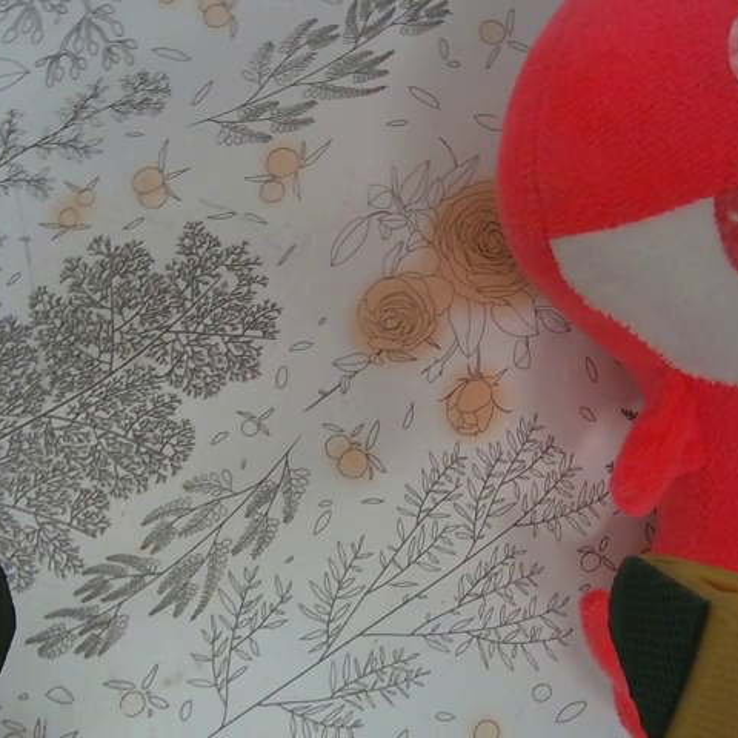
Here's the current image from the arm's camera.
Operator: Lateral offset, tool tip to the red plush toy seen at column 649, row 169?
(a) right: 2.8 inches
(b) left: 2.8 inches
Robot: a
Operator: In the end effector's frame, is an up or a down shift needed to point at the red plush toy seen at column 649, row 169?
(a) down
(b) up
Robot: b
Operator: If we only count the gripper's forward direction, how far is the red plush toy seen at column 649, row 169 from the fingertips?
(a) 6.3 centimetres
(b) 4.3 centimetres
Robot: a
